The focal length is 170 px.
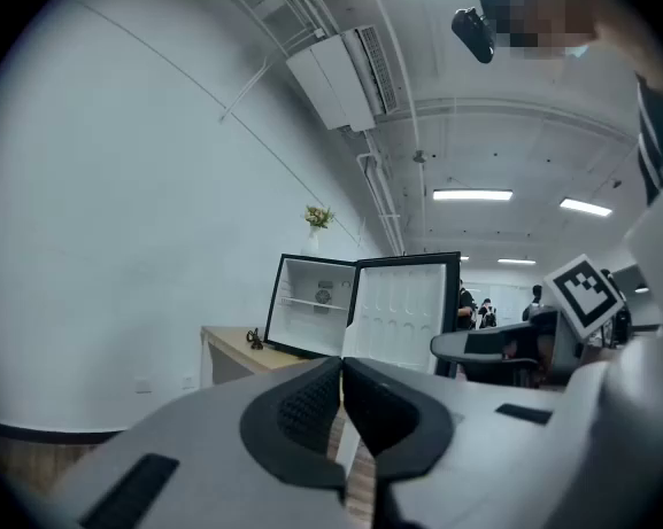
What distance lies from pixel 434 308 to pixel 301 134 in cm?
196.4

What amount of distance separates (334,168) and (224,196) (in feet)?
5.42

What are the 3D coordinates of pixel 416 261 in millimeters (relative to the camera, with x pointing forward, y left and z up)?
(549, -288, 13)

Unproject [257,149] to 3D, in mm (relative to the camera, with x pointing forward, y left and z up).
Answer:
(1179, 580, 903)

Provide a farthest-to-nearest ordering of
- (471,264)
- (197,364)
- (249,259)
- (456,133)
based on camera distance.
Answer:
(471,264)
(456,133)
(249,259)
(197,364)

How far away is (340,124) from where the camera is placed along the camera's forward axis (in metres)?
1.60

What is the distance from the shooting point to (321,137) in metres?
1.87

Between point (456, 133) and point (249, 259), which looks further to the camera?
point (456, 133)

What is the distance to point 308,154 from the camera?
1.71 metres

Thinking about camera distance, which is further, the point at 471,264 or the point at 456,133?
the point at 471,264

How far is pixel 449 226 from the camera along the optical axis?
4.22m

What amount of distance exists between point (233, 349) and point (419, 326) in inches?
30.92

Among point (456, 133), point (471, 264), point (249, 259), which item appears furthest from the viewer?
point (471, 264)

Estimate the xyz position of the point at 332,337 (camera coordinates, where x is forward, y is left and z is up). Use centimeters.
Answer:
(93.5, -0.4, -41.9)

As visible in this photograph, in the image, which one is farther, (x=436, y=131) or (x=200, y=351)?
(x=436, y=131)

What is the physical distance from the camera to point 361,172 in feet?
9.78

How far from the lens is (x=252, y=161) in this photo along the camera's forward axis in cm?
115.4

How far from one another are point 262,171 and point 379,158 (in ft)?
4.91

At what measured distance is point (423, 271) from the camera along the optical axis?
52.7 centimetres

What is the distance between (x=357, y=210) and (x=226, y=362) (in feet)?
9.21

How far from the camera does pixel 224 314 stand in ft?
3.43

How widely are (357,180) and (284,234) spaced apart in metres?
2.02

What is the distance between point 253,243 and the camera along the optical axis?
124.4 cm
